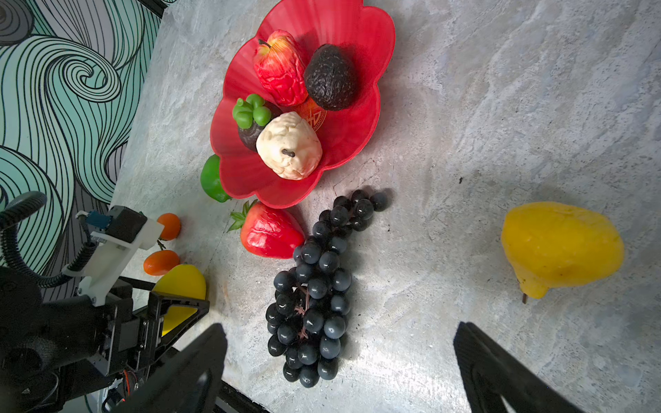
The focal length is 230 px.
> Is it wrong to say the strawberry at [272, 233] isn't to the left of the yellow pear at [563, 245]?
Yes
> Reading the image from left to right, which do you come to first, the dark avocado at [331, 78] or the yellow pear?
The dark avocado
> With +z pointing forward from the camera, does the yellow pear have the greater z coordinate compared with the red apple?
No
> If the gripper moved sideways into the strawberry at [272, 233], which side of the gripper, right or left, would trail behind the contact, as the camera sees it?
Right
